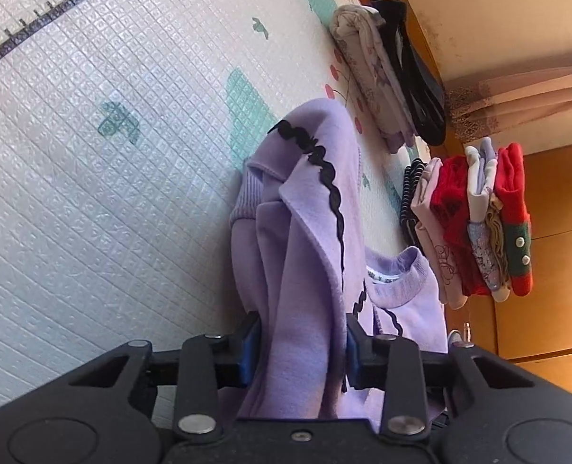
(1) If I'm looking through this camera, how far away is the spot at column 288, row 318?
1) 41.3 cm 2) 76.3 cm 3) 12.1 cm 4) 22.4 cm
Solution: 3
(2) What's the length of the vector from the spot at column 536, row 157 to the spot at column 220, row 203?
1) 191.4 cm 2) 412.5 cm
Solution: 1
(3) how far away is the spot at column 532, row 134 from the camera in this shot
1) 70.3 cm 2) 143.8 cm 3) 294.0 cm 4) 601.1 cm
Solution: 2
(4) Now find how far the spot at column 532, row 134 is from the spot at column 511, row 19.
1) 126.3 cm 2) 31.8 cm 3) 63.4 cm
Solution: 3
(5) Looking at this photo, what's the depth of the spot at column 511, row 19?
1) 56.1 cm 2) 106.4 cm 3) 29.5 cm
Solution: 2
(6) Tell me the distance between the camera and the spot at column 220, row 203.
1) 51.6 cm 2) 33.3 cm 3) 21.5 cm 4) 13.9 cm
Solution: 3
(7) Depth estimate for the spot at column 466, row 56, please.
1) 201.2 cm 2) 127.1 cm 3) 318.2 cm 4) 503.5 cm
Solution: 2
(8) Where along the depth axis is the spot at column 257, row 347, counting from the camera?
1) 26.0 cm 2) 12.3 cm
Solution: 2
